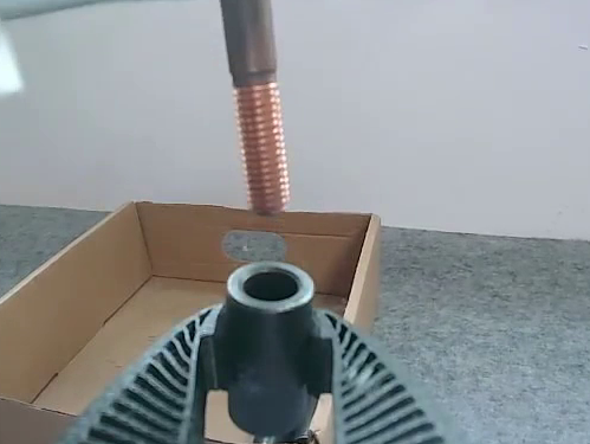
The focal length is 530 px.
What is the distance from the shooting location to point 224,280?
0.42 meters

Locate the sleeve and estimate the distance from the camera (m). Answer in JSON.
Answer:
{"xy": [266, 353], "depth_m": 0.109}

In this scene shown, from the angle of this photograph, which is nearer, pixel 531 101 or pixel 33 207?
pixel 531 101

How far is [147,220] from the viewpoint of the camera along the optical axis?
0.42 metres

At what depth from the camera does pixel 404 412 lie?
8.9 cm

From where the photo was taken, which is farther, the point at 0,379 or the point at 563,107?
the point at 563,107

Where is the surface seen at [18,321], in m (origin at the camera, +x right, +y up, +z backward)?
(-0.148, -0.053, -0.299)

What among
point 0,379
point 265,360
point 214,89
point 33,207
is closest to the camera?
point 265,360

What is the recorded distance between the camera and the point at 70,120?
1.708ft

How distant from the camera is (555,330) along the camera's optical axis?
0.33 meters

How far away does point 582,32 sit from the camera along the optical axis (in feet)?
1.16

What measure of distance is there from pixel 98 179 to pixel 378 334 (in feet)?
1.12

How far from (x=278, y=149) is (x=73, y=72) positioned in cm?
45.0

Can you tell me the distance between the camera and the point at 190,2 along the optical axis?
0.43 m

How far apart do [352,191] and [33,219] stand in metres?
0.33

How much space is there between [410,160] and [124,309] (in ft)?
0.82

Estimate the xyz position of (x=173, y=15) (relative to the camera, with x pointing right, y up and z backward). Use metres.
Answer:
(-0.097, 0.165, -0.439)

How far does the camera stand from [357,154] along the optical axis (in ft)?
1.47
